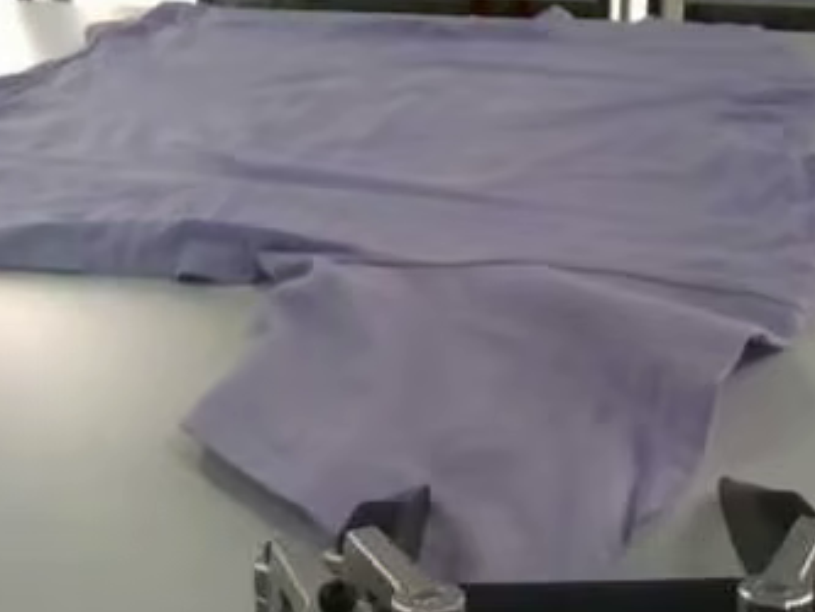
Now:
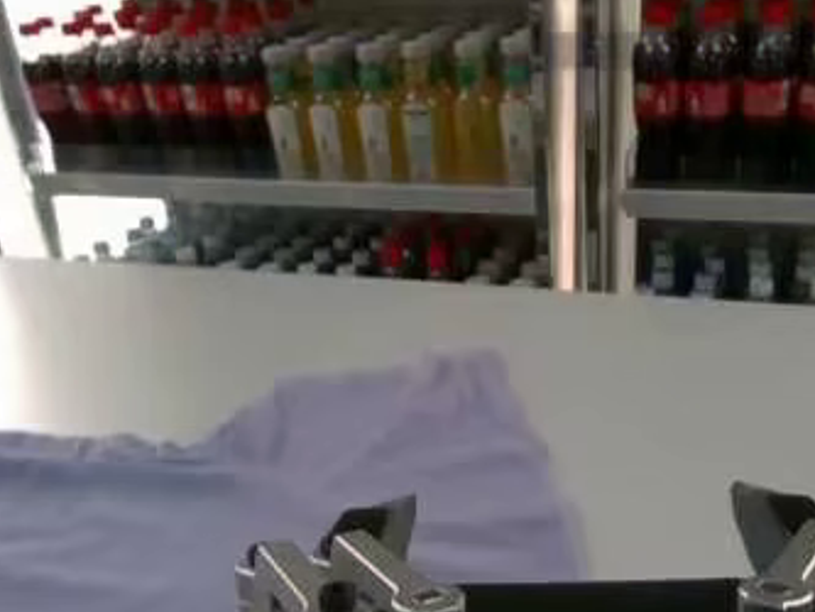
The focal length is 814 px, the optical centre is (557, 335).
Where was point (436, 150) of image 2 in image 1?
out of view
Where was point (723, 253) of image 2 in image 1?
hidden
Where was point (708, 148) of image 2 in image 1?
out of view
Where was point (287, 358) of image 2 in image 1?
[402, 77]
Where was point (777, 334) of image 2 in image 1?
out of view
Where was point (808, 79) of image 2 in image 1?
out of view
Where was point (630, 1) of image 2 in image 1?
out of view
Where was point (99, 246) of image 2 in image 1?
hidden
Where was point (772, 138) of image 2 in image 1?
out of view
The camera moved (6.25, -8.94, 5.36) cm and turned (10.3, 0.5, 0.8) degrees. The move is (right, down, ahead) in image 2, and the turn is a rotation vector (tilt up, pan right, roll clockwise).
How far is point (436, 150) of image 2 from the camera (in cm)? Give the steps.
In image 1: out of view, so can't triangulate
Depth by eye ~ 116.0 cm
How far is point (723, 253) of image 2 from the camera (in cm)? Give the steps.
In image 1: hidden, so can't triangulate
Depth by eye ~ 126.4 cm
